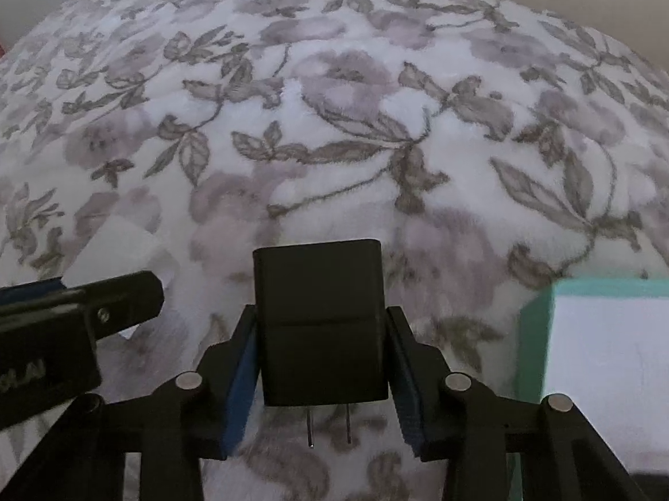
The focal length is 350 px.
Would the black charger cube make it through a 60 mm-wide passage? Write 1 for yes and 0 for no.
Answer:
1
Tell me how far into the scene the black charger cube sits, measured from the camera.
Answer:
99 mm.
